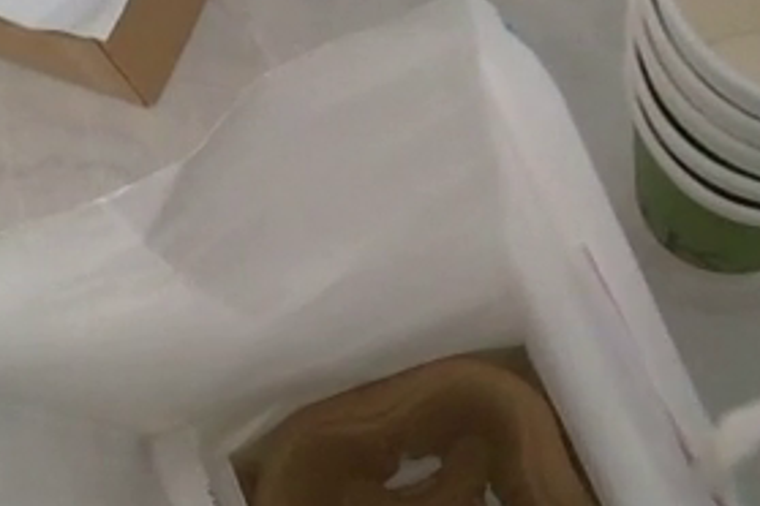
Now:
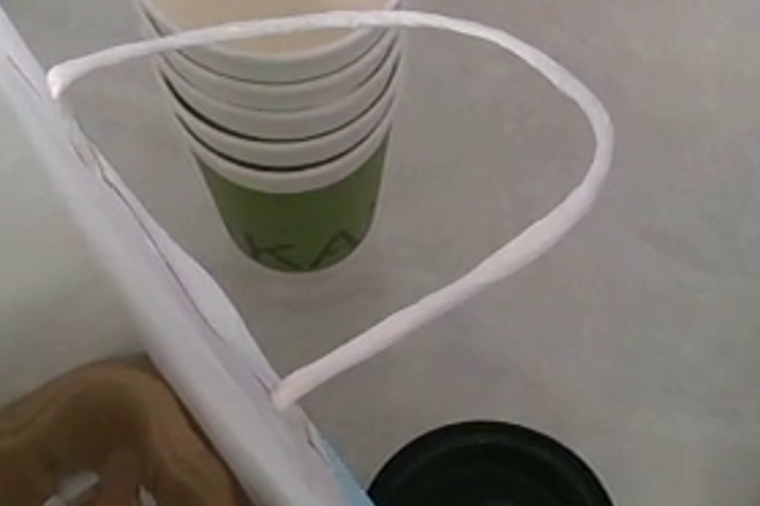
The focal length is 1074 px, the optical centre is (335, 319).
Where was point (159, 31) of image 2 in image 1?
[664, 27]
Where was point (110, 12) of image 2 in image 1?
out of view
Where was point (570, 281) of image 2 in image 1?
out of view
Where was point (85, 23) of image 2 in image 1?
out of view
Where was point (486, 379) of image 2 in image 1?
out of view
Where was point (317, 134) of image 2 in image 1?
out of view
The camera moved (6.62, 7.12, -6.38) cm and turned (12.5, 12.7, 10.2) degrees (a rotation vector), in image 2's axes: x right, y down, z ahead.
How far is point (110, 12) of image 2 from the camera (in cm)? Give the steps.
Same point in image 1: out of view, so can't triangulate
Depth by eye ≈ 53.4 cm
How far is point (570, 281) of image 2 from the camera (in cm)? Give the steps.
Same point in image 1: out of view, so can't triangulate
Depth by eye ≈ 46.6 cm
